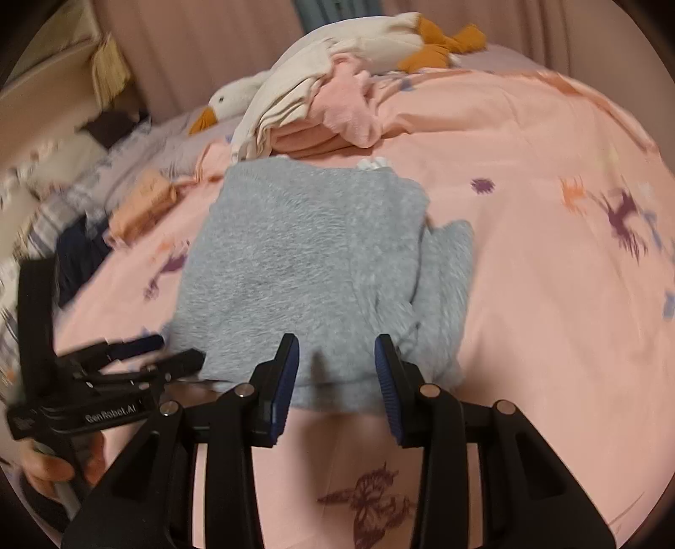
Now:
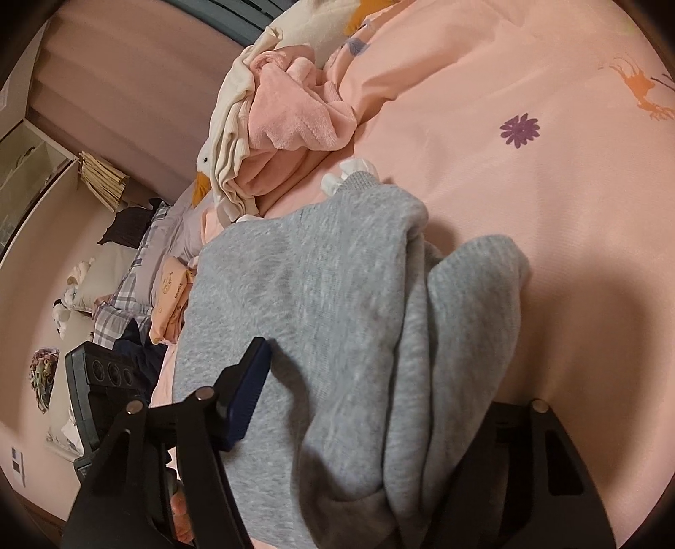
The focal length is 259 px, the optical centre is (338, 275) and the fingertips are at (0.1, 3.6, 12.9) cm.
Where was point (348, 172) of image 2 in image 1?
[380, 164]
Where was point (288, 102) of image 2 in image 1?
[351, 100]
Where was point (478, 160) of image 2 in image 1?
[453, 191]
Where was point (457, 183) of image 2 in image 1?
[437, 197]
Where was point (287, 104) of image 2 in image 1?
[349, 102]
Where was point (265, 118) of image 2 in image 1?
[330, 101]
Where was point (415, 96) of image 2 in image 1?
[427, 139]
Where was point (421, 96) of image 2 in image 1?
[431, 141]
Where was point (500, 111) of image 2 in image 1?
[476, 172]
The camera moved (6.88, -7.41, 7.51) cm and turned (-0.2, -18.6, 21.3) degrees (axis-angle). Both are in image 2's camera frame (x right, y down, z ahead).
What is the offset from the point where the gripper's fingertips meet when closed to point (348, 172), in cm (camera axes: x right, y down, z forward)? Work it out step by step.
In image 1: (380, 164)
Lens distortion: small
Corrected for the turn = (380, 164) rotated by (0.2, 18.6, -21.3) degrees = (422, 129)
Shift in x = 422 - 348 = 74 px
Pixels from centre = 422 - 338 = 84 px
Depth = (focal length * move right - pixels from centre * move ahead) / shift = (259 * 6.88 - 84 * 7.51) / 74 = (1781.92 - 630.84) / 74 = 1151.08 / 74 = 15.6 cm
Right of the camera: about 0.6 cm
Down from the camera: about -6.5 cm
Offset = (right, down, depth) - fingertips = (0.6, -6.5, 15.6) - (0.1, 3.6, 12.9) = (0.5, -10.1, 2.7) cm
Is that point where the fingertips would close? no
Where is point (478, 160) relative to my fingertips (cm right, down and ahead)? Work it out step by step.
In image 1: (453, 191)
Lens distortion: too large to triangulate
Depth by eye: about 12.1 cm
Right of the camera: about 8.0 cm
Down from the camera: about -6.5 cm
Offset = (right, down, depth) - fingertips = (8.0, -6.5, 12.1) - (0.1, 3.6, 12.9) = (7.9, -10.1, -0.8) cm
Is that point where the fingertips would close? no
